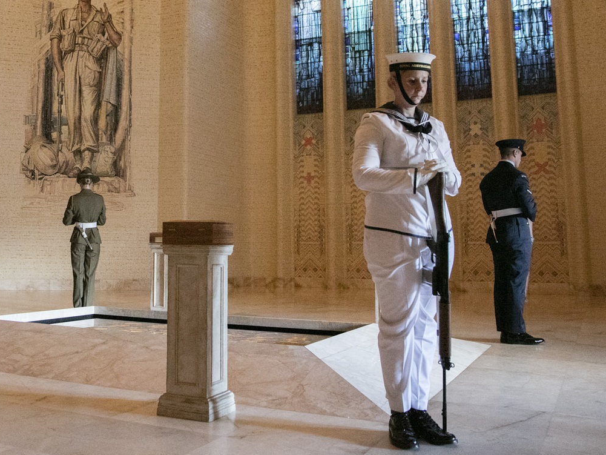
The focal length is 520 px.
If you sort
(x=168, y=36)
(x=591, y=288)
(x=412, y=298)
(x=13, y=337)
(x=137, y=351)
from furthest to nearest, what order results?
(x=168, y=36)
(x=591, y=288)
(x=13, y=337)
(x=137, y=351)
(x=412, y=298)

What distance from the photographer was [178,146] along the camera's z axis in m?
11.4

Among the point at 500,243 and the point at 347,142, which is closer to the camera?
the point at 500,243

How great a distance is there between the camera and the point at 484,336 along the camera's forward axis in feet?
17.1

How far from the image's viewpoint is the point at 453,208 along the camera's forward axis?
433 inches

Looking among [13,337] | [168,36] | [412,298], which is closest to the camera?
[412,298]

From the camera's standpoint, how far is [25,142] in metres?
11.5

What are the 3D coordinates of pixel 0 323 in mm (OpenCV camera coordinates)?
(-2847, 901, 4919)

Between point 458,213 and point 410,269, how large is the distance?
8966 millimetres

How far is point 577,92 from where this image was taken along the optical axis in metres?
10.1

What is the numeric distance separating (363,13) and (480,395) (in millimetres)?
11286

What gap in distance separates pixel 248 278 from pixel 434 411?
32.7 ft

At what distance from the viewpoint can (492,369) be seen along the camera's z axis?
3.80m

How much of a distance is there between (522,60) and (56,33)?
33.9ft

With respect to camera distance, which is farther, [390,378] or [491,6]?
[491,6]

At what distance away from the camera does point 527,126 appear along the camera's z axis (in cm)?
1070

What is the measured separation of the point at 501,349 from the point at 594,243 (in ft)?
21.8

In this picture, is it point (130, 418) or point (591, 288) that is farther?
point (591, 288)

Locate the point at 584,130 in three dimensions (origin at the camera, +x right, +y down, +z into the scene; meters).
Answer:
(5.49, -1.89, 10.01)

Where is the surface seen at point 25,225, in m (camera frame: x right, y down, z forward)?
(-6.05, -0.05, 11.39)

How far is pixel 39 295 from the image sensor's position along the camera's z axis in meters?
10.4

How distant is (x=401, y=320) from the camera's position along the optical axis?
7.99 ft

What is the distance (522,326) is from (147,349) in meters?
3.37
